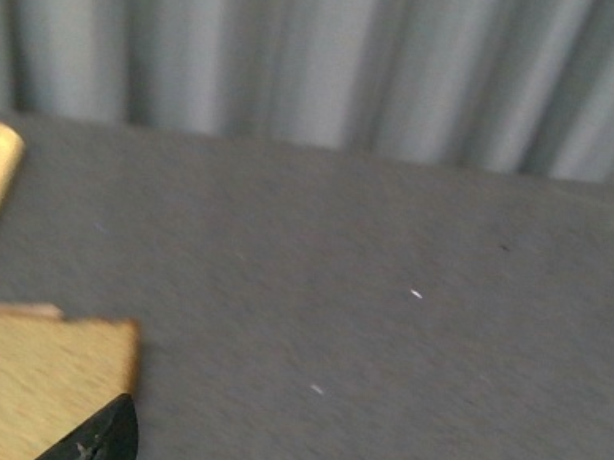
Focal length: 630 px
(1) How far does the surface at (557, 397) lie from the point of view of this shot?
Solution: About 46.7 cm
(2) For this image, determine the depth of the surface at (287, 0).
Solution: About 66.3 cm
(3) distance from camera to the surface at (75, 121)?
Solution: About 66.9 cm
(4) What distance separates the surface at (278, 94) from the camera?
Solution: About 72.1 cm
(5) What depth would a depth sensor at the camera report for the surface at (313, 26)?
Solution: About 66.7 cm
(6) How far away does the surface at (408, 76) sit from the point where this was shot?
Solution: About 72.6 cm
